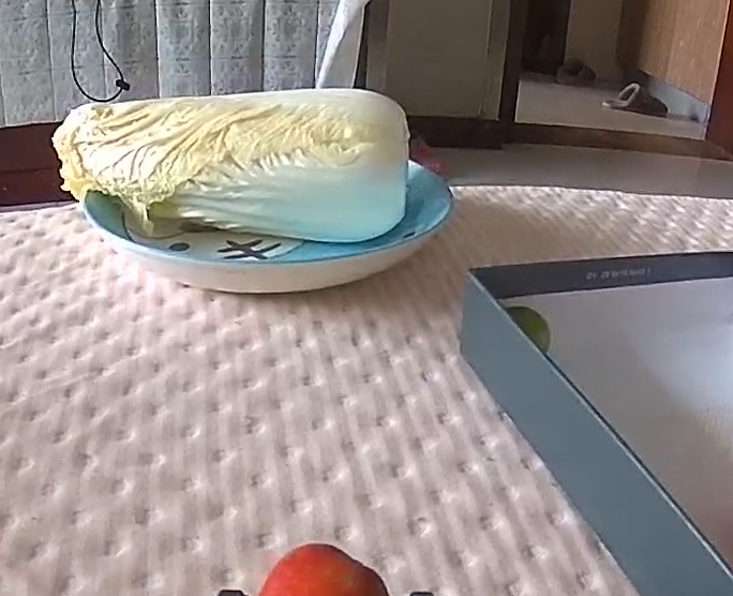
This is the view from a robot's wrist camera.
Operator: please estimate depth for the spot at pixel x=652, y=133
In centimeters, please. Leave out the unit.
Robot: 270.2
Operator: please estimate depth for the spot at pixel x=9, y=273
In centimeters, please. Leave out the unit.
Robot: 40.9
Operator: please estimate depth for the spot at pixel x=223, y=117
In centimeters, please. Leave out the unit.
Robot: 41.4
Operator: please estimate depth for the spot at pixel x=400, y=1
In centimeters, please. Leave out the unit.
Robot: 206.0
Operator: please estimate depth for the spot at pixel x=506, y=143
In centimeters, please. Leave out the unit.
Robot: 240.0
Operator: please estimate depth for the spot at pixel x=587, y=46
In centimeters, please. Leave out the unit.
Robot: 349.1
